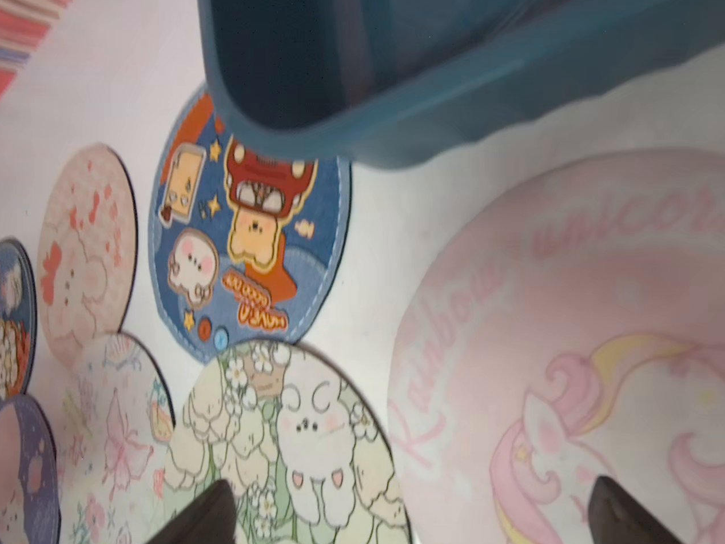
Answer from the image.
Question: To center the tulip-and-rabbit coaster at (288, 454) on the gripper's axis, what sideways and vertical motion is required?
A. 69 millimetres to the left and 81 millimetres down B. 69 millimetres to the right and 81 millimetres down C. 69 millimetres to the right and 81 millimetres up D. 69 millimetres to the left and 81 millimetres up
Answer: A. 69 millimetres to the left and 81 millimetres down

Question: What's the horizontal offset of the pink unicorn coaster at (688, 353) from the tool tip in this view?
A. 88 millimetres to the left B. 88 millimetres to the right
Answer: B. 88 millimetres to the right

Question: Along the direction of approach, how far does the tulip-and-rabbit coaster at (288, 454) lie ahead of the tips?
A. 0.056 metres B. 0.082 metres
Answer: B. 0.082 metres

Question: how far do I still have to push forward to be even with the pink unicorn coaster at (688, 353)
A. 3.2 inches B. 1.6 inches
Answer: B. 1.6 inches

